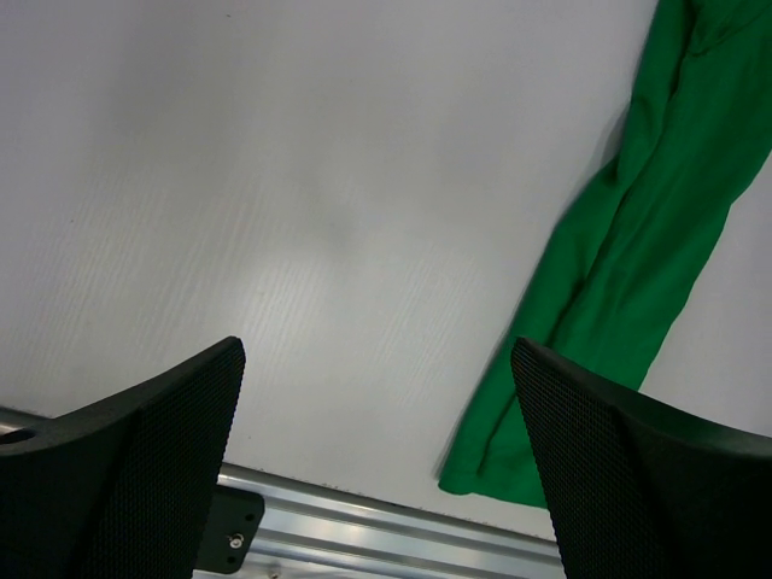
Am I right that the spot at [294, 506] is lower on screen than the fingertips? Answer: Yes.
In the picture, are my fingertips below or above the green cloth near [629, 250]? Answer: Below.
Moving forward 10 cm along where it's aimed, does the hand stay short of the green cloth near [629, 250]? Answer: Yes.
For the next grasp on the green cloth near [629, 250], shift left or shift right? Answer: Right.
